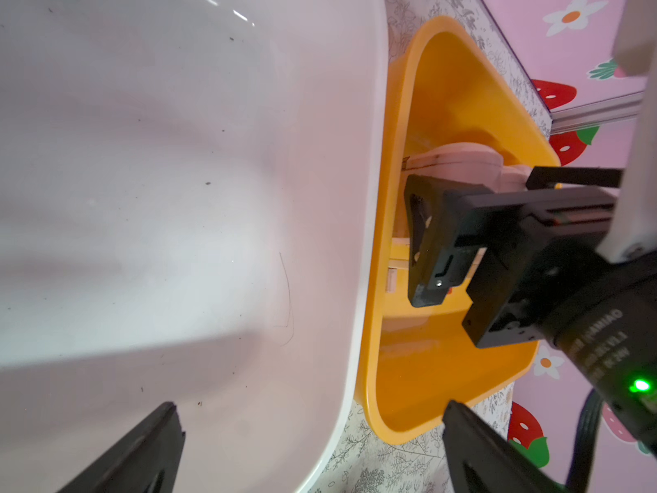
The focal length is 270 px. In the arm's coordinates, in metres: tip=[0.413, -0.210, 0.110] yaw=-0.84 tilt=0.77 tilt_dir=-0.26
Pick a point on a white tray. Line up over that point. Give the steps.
White tray: at (145, 170)
Going straight down, the gripper lands at: (220, 334)
Error right in the picture ≈ -0.036 m
Error up in the picture ≈ 0.087 m
Picture right, in the arm's axes = (cos(yaw), sin(yaw)) = (cos(-0.84), sin(-0.84)) = (0.667, -0.745)
Picture up, in the arm's axes = (-sin(yaw), cos(yaw)) = (0.745, 0.667)
Move = error right · picture right + error up · picture up = -0.036 · (0.667, -0.745) + 0.087 · (0.745, 0.667) = (0.041, 0.085) m
Goal = tip + move = (0.413, -0.210) + (0.041, 0.085) = (0.454, -0.125) m
Length of the move = √(0.041² + 0.085²) = 0.094 m
Lined up already (within 0.02 m)? 0.094 ≥ 0.02, so no
